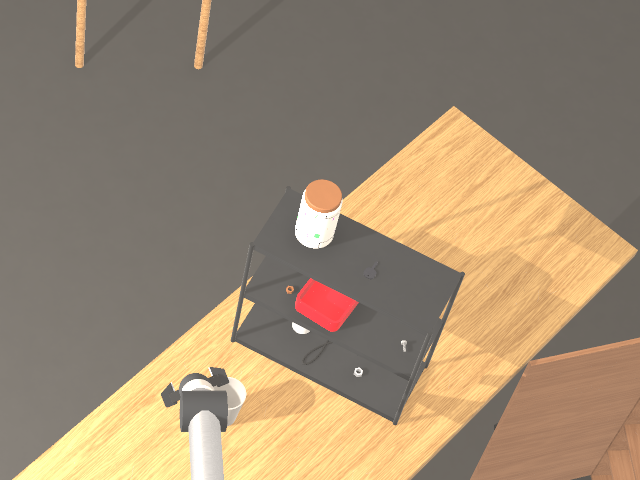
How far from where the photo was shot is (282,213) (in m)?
3.769

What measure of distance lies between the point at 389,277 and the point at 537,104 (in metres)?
2.010

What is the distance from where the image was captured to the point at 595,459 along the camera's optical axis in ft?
15.560

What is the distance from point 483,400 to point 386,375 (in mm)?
243

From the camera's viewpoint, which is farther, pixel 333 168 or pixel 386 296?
pixel 333 168

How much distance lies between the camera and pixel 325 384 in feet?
13.178

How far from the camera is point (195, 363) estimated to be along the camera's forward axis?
13.169ft

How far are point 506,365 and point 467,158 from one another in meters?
0.623

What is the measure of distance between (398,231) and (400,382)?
1.468 ft

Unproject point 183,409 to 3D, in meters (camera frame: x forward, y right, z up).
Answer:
(3.273, -0.264, -0.328)

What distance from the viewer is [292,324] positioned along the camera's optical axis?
13.389ft

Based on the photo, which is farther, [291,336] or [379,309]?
[291,336]

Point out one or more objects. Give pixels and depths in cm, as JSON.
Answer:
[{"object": "jar", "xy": [318, 213], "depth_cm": 361.6}]

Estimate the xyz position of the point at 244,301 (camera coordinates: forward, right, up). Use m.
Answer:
(4.128, -0.184, -0.150)

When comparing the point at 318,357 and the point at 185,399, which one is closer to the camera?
the point at 185,399

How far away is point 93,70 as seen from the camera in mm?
5387

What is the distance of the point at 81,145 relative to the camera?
205.52 inches

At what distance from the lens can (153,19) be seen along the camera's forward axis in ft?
18.168
